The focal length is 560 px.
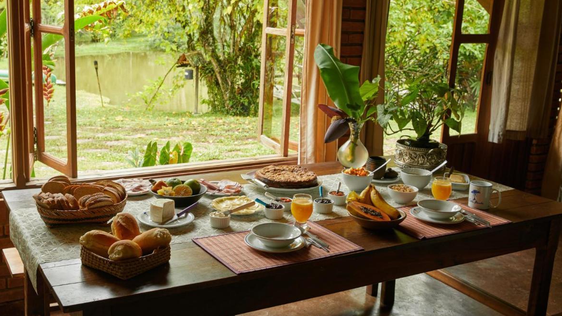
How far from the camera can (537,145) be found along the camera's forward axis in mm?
4596

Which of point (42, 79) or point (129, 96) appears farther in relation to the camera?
point (129, 96)

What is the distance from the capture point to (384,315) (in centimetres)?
282

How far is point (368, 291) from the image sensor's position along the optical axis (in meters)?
3.04

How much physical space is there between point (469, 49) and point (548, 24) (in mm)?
564

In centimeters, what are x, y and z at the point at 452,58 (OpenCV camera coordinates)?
(121, -70, 396)

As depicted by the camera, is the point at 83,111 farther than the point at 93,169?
Yes

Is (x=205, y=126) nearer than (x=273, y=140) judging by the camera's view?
No

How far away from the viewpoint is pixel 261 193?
2.23m

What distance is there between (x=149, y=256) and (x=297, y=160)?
216cm

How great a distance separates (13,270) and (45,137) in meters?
0.99

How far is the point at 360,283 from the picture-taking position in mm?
1803

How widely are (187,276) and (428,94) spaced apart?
1.66 m

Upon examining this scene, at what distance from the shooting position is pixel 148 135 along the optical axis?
6683mm

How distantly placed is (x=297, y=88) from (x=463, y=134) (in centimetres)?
151

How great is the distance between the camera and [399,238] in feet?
6.03

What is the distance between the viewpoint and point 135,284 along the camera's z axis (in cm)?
141

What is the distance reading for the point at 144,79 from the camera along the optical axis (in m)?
7.98

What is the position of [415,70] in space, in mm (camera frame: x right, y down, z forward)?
(1613, -1057, 6708)

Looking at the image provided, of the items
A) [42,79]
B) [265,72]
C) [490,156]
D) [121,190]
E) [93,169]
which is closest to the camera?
[121,190]

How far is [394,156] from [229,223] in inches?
50.1

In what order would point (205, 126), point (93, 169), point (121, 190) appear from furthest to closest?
point (205, 126) → point (93, 169) → point (121, 190)

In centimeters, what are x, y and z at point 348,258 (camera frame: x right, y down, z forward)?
(20, 30, 170)
